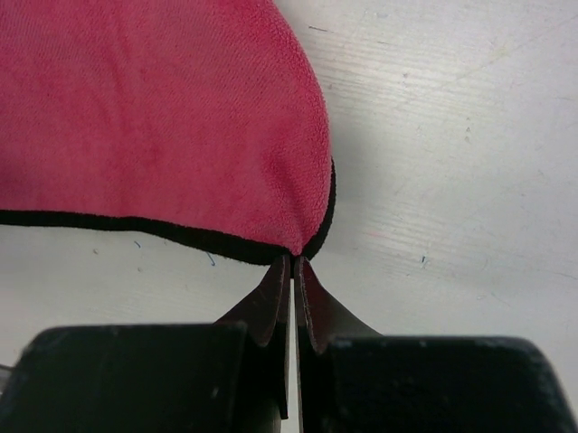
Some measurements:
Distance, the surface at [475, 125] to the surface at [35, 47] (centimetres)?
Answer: About 24.7 cm
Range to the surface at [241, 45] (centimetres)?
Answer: About 17.8 cm
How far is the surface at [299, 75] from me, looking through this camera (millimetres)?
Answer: About 171 mm
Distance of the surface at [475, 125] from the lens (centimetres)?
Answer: About 18.8 cm
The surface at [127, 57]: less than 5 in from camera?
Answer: No
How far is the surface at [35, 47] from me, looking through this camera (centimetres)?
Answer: About 20.3 cm
